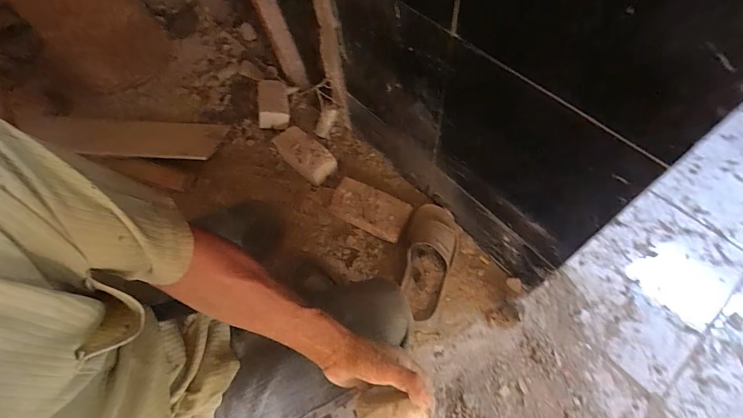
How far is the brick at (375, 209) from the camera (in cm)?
82.5
